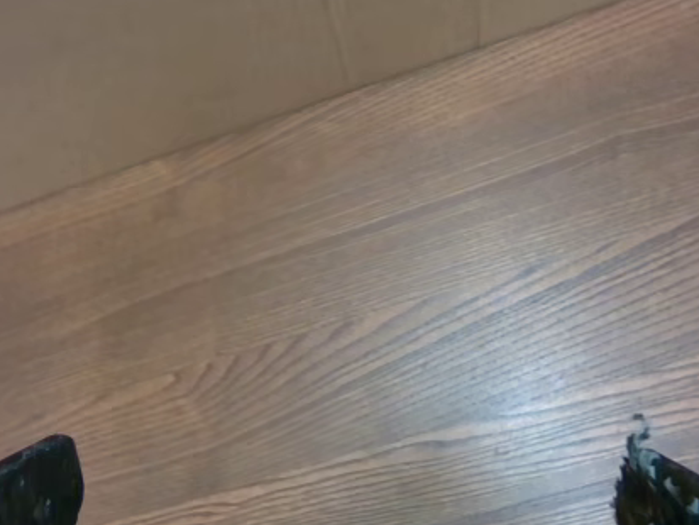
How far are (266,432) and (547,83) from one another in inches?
17.86

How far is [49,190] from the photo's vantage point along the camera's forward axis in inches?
25.87

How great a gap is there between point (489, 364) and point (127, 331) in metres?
0.37

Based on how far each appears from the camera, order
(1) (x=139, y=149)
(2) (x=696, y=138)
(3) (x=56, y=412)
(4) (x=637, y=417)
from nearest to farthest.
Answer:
(4) (x=637, y=417) → (2) (x=696, y=138) → (3) (x=56, y=412) → (1) (x=139, y=149)

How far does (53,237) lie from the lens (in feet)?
2.10

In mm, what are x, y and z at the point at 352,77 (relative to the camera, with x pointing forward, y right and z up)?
(609, 4, 203)

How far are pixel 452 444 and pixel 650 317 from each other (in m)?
0.21

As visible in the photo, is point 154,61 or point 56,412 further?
point 56,412

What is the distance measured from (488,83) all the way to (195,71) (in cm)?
30.5

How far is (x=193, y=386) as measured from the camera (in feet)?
1.78

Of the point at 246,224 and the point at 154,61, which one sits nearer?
the point at 154,61

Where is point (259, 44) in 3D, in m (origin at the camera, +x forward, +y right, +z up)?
(0.540, -0.087, 0.211)

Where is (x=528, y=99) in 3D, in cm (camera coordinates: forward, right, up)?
(57.6, 18.8, 17.1)

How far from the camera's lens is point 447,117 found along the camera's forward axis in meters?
0.59

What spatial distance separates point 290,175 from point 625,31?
0.39m

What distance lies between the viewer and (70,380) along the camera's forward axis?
57.2 centimetres

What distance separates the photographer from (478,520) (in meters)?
0.45

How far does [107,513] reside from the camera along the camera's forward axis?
1.688ft

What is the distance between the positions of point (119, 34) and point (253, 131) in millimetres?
178

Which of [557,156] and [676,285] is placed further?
[557,156]

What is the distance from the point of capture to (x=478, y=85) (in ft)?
1.95

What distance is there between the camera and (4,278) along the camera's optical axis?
635mm

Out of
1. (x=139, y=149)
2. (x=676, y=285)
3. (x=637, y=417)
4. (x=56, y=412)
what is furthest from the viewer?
(x=139, y=149)
